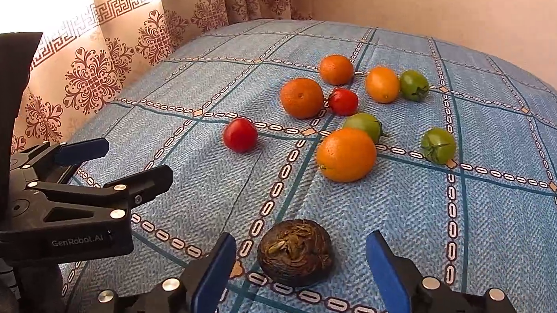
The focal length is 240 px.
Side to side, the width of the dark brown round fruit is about 4 centimeters.
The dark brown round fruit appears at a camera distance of 12 centimeters.
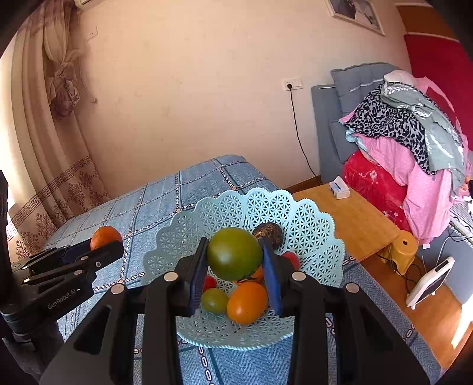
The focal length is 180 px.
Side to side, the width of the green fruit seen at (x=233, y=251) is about 3 centimeters.
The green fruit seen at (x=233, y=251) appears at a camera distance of 10 centimeters.
